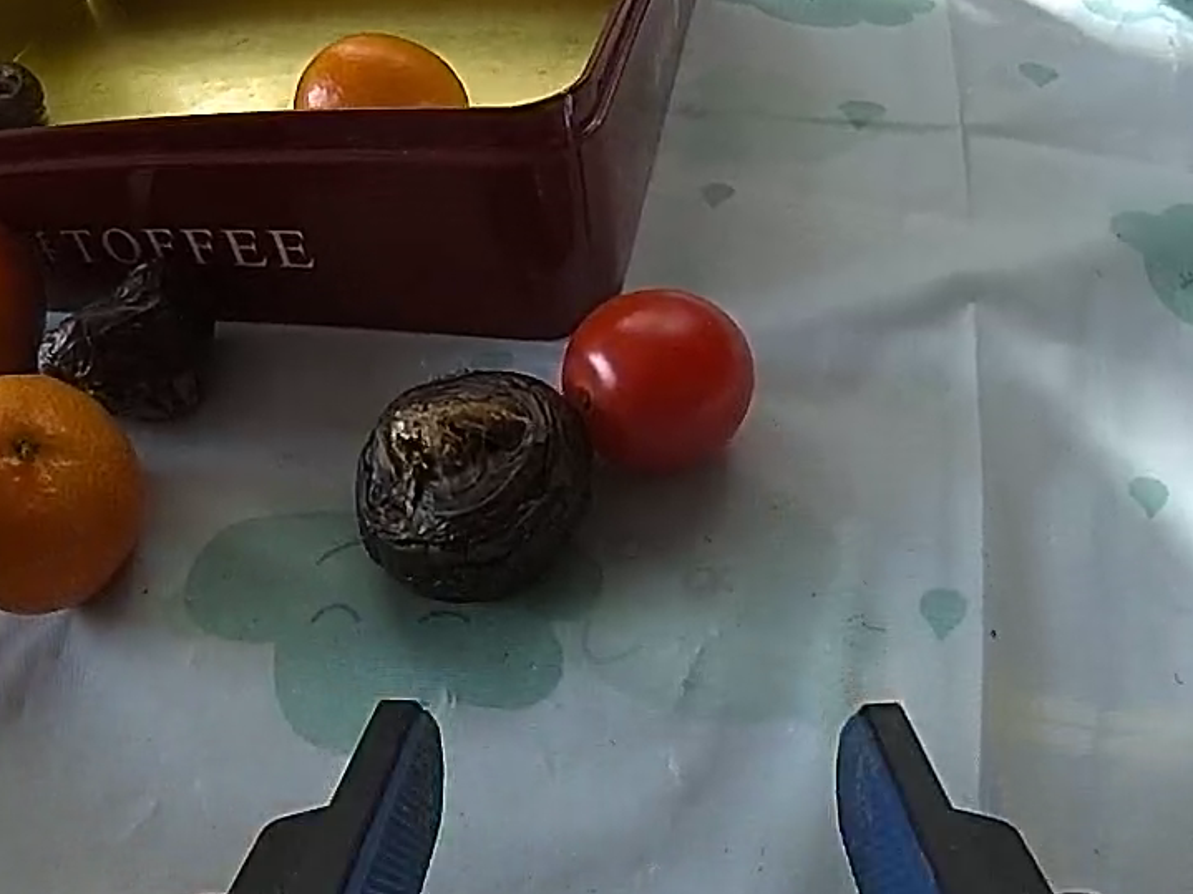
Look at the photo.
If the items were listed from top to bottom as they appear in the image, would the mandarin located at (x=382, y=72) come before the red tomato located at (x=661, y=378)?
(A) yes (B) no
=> (A)
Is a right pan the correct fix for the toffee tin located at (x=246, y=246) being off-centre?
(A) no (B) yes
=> (A)
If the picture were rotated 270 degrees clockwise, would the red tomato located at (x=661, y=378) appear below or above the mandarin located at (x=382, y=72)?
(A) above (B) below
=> (A)
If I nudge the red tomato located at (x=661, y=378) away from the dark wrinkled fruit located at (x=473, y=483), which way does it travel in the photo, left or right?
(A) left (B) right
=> (B)
